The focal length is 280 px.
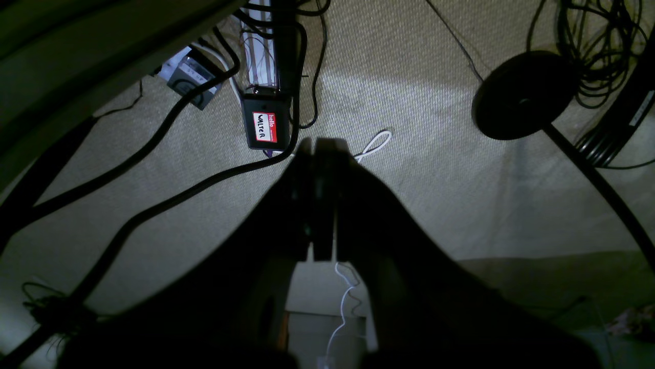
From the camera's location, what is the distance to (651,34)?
416 mm

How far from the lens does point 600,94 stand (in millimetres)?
476

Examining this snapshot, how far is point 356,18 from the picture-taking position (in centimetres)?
40.9

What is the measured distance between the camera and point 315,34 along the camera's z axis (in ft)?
1.39

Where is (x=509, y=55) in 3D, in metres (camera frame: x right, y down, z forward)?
(0.286, -0.205, 0.440)

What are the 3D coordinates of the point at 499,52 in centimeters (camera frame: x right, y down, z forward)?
(26.9, -20.9, 43.8)

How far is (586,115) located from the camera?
49.8cm

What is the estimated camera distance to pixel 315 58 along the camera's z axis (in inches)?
17.49

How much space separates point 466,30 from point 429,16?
2.53 inches

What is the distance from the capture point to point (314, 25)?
0.41m

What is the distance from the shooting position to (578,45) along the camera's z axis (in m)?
0.43

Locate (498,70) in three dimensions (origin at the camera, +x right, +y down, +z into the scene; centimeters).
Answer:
(27.8, -18.6, 45.6)

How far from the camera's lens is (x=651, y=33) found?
0.41 m
